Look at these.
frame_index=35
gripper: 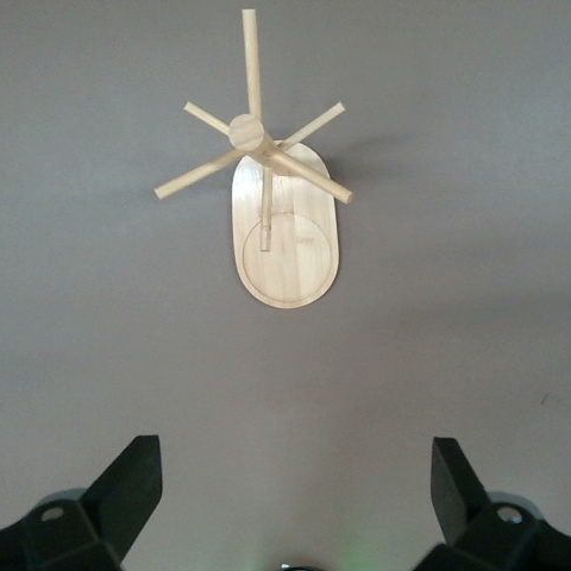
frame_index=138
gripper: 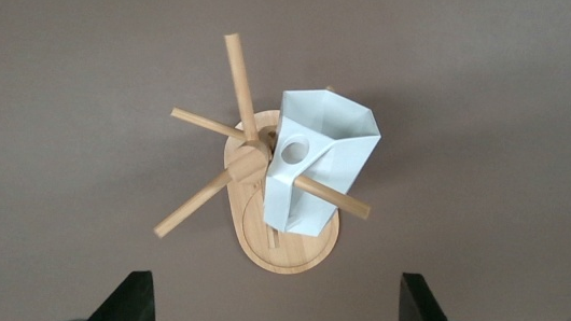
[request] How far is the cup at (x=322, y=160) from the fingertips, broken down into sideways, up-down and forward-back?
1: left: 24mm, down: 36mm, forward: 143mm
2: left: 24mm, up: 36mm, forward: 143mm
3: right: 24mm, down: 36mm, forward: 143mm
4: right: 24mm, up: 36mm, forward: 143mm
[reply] 4
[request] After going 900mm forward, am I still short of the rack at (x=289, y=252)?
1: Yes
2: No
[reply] 2
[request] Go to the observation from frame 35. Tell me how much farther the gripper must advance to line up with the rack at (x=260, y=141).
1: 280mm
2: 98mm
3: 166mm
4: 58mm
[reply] 3
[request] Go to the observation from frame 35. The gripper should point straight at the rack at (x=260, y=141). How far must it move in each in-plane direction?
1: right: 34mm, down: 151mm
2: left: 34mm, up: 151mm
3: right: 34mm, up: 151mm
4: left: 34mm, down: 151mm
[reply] 2
